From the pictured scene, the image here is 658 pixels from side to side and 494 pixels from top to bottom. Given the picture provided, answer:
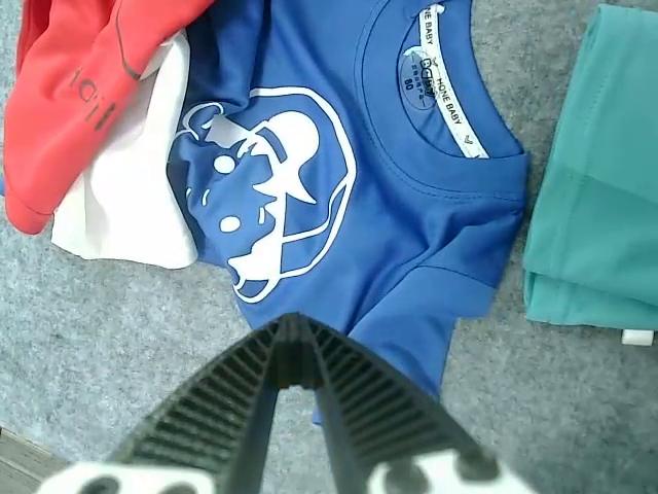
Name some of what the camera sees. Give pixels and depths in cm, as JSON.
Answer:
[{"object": "flat blue printed shirt", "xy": [401, 207], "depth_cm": 25.7}]

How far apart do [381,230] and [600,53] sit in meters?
0.129

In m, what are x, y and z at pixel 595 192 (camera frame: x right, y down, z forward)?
(0.129, -0.026, 0.223)

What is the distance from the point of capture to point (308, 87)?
0.266m

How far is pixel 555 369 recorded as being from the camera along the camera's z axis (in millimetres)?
253

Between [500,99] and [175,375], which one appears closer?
[500,99]

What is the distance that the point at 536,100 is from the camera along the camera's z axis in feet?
0.821

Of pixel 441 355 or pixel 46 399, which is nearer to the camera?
pixel 441 355

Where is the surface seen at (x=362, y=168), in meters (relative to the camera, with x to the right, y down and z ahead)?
(0.019, -0.043, 0.249)

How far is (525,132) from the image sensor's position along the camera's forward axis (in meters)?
0.252

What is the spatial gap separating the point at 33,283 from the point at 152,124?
0.508 ft

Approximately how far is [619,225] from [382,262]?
114 millimetres

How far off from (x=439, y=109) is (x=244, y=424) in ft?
0.708

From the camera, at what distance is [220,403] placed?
0.310 feet

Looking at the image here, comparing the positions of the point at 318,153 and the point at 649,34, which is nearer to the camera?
the point at 649,34

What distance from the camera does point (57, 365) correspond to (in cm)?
30.9

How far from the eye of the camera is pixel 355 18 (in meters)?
0.264

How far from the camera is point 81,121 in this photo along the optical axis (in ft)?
0.796
